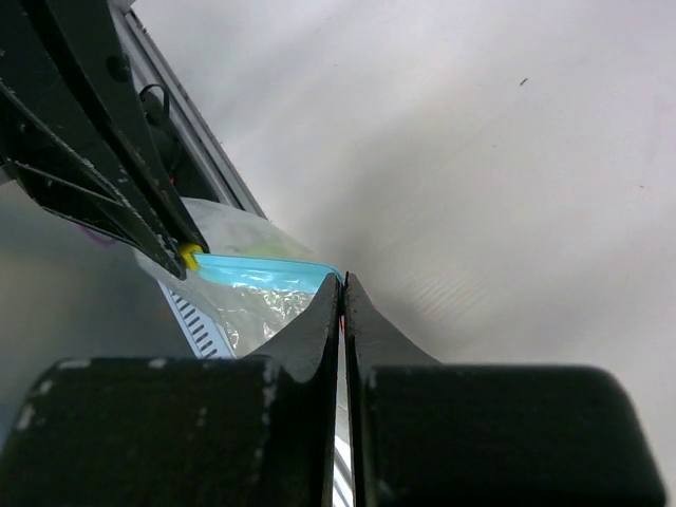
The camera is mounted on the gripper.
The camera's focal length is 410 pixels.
Q: How far back from the lens is the surface at (480, 270), in cm? Write numbers in words.
A: Forty centimetres
Q: The surface at (73, 158) or the surface at (585, 119): which one is farther away from the camera?
A: The surface at (585, 119)
Q: depth check: the surface at (499, 203) beyond the surface at (74, 99)?
A: Yes
